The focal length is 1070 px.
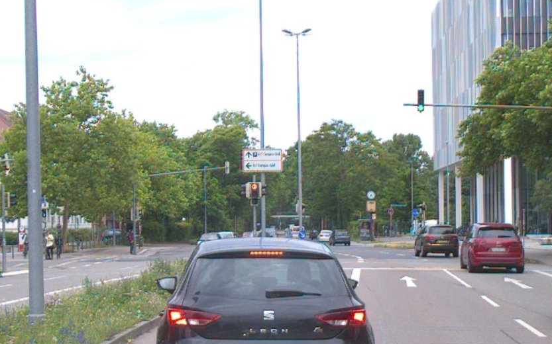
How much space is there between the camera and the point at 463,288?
27231 mm

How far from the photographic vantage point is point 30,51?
14.8 metres

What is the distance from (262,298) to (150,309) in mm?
10576

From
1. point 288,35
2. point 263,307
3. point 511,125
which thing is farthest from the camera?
point 288,35

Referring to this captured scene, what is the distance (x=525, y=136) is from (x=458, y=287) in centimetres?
2199

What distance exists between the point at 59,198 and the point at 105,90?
9910 mm

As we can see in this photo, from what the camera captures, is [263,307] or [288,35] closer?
[263,307]

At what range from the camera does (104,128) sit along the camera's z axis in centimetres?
7572

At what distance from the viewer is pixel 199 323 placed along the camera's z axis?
7557 mm

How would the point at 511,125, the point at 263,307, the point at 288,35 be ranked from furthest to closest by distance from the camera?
the point at 288,35 > the point at 511,125 > the point at 263,307

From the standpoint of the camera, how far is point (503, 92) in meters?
46.6

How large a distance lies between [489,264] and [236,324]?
92.7 ft

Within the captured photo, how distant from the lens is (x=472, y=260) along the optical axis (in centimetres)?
3491

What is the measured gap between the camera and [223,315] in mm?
7460

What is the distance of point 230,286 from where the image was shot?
7579mm

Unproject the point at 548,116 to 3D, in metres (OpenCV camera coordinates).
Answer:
(11.14, -2.13, 44.12)

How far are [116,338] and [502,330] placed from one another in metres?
6.22

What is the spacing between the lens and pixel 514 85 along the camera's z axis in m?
46.4

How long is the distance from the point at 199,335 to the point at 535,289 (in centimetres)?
2088

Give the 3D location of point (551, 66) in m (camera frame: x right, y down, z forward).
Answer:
(11.63, -4.23, 45.62)

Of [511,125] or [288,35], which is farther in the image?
[288,35]

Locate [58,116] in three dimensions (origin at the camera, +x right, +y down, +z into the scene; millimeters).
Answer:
(-15465, -3745, 76112)

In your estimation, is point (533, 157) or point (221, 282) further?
point (533, 157)
